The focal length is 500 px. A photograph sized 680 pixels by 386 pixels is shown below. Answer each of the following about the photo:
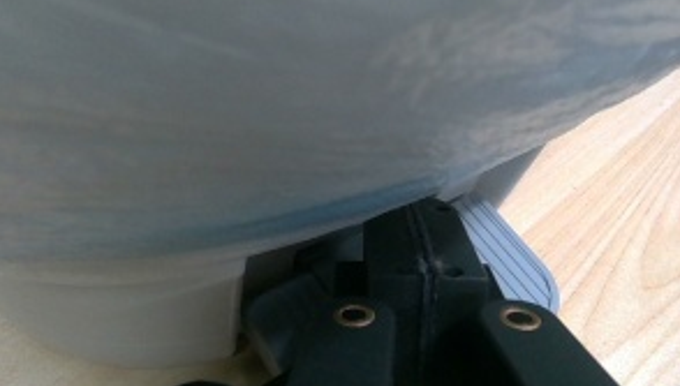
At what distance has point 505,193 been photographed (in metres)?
0.139

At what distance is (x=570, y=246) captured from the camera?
16.5 centimetres

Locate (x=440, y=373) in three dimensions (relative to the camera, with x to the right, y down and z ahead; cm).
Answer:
(1.6, 2.8, 7.7)

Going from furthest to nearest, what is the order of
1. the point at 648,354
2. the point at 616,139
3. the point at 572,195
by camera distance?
1. the point at 616,139
2. the point at 572,195
3. the point at 648,354

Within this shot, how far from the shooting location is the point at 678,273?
0.165 metres

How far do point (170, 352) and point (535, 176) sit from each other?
140 mm

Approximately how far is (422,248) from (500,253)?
3.0cm

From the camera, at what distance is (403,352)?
77 millimetres

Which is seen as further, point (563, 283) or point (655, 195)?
point (655, 195)

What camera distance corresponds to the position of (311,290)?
9.6 centimetres

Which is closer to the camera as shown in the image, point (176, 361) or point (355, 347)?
point (355, 347)

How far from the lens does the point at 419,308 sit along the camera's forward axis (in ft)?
0.248

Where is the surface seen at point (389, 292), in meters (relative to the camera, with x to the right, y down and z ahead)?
(0.008, 0.015, 0.076)

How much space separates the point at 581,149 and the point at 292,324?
16.0 cm

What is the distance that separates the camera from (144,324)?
96mm

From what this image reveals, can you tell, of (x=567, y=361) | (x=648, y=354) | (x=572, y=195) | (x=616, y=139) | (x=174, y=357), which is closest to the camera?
(x=567, y=361)

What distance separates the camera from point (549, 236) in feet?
0.546

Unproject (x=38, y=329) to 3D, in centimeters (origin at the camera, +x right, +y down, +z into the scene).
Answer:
(-6.5, 2.9, 11.0)

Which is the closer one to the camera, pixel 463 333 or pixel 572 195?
pixel 463 333

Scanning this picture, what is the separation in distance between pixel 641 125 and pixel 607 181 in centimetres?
5.1

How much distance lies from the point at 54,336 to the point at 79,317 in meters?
0.019

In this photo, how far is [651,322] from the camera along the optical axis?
0.150 m

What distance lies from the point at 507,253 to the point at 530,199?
0.079 m
